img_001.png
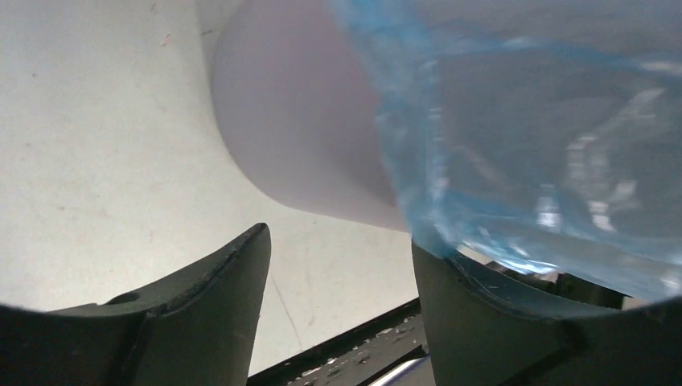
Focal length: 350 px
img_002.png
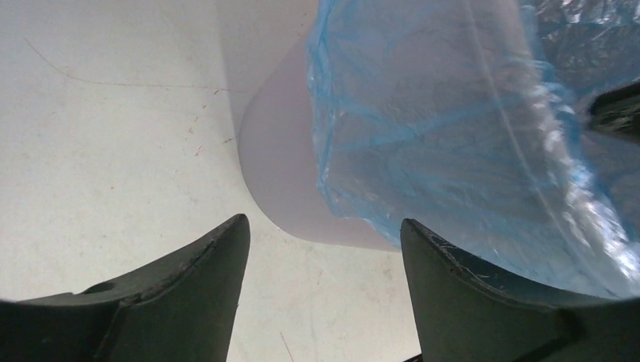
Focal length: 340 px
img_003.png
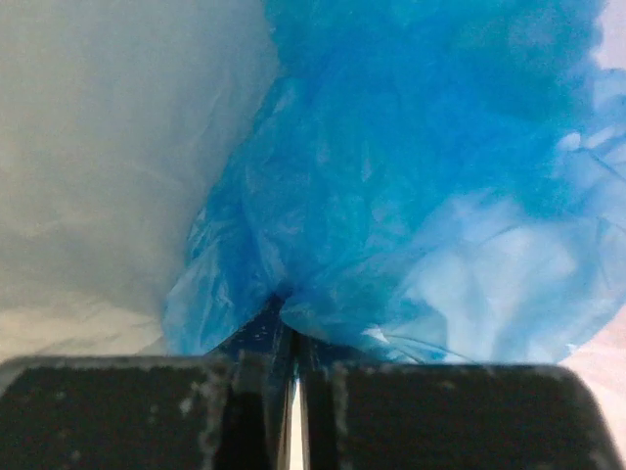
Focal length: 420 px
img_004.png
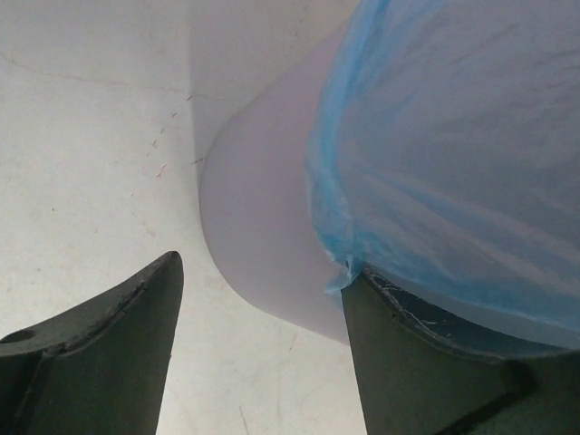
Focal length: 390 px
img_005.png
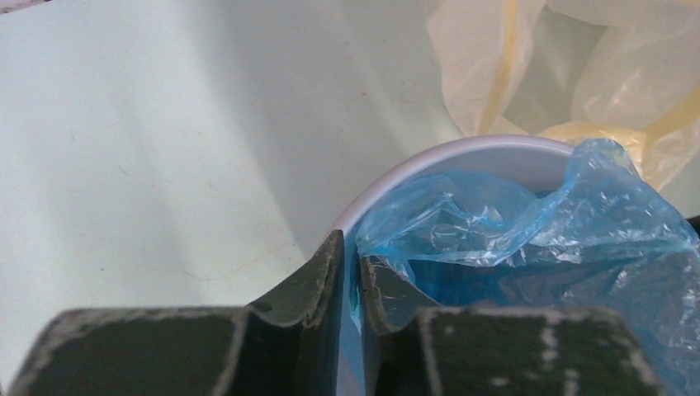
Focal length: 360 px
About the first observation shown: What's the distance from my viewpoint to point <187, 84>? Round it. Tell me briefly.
Depth: 23 centimeters.
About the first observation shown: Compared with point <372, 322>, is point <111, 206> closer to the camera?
yes
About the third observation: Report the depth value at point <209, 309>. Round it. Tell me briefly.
It's roughly 14 centimeters from the lens.
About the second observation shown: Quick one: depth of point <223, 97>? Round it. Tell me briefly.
Roughly 33 centimeters from the viewpoint.
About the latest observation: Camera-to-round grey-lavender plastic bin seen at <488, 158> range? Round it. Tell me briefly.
Looks like 20 centimeters.
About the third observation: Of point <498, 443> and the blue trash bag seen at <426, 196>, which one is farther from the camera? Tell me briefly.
The blue trash bag seen at <426, 196>, I'd say.
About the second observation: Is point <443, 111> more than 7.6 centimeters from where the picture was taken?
yes
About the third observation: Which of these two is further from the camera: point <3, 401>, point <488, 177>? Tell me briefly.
Point <488, 177> sits farther back.
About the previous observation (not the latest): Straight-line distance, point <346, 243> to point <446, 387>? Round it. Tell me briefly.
Approximately 7 centimeters.
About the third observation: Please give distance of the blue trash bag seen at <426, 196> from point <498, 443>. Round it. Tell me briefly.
Around 14 centimeters, point to point.
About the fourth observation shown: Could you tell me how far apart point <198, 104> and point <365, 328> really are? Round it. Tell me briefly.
I'd say 23 centimeters.
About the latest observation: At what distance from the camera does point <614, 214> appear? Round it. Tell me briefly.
It's roughly 20 centimeters from the lens.
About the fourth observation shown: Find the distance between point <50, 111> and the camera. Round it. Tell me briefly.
23 centimeters, roughly.
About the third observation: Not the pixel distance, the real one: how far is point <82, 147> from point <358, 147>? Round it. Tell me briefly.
It comes to 9 centimeters.
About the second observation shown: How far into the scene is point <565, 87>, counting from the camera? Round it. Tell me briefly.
Point <565, 87> sits about 24 centimeters away.
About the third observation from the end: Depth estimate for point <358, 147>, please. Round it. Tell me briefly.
About 15 centimeters from the camera.
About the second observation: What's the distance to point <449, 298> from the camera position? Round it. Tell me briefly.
9 centimeters from the camera.
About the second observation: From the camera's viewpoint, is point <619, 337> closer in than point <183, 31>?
yes
